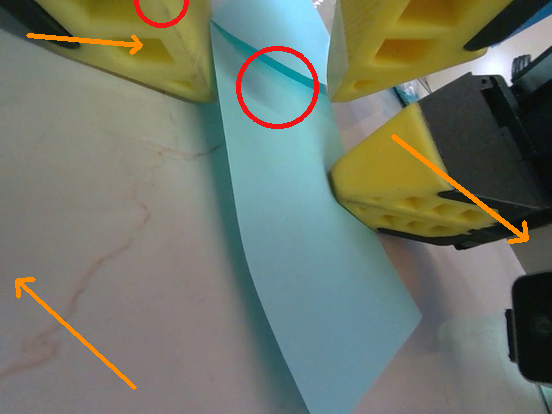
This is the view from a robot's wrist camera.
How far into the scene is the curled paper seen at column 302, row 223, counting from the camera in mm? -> Relative to the camera, the curled paper seen at column 302, row 223 sits at a depth of 105 millimeters.
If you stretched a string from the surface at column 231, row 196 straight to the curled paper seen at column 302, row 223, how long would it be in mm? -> The surface at column 231, row 196 and the curled paper seen at column 302, row 223 sit about 26 millimeters from each other.
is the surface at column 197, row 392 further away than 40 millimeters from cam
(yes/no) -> yes
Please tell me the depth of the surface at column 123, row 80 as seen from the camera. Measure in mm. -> The depth of the surface at column 123, row 80 is 75 millimeters.
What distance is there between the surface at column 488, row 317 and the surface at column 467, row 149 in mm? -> In the real scene, the surface at column 488, row 317 and the surface at column 467, row 149 are separated by 246 millimeters, point to point.
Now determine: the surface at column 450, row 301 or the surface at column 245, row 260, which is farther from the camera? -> Of the pair the surface at column 450, row 301 and the surface at column 245, row 260, the one farther out is the surface at column 450, row 301.
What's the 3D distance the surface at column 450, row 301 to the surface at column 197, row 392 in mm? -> Going straight from the surface at column 450, row 301 to the surface at column 197, row 392 covers 206 millimeters.
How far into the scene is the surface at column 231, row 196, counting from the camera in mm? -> The z-distance from the camera to the surface at column 231, row 196 is 89 millimeters.
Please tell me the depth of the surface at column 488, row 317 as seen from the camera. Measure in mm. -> The surface at column 488, row 317 is at a depth of 298 millimeters.
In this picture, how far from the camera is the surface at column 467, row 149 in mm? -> The camera is separated from the surface at column 467, row 149 by 119 millimeters.
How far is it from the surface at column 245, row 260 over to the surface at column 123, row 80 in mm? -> The 3D distance between the surface at column 245, row 260 and the surface at column 123, row 80 comes to 50 millimeters.
